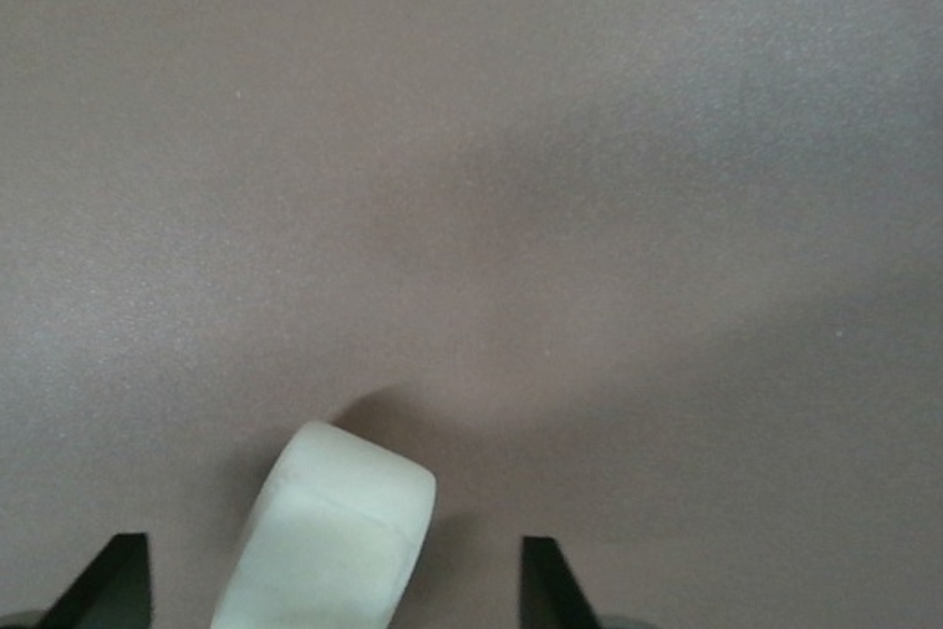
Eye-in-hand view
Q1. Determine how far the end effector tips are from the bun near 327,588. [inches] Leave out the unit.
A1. 0.7

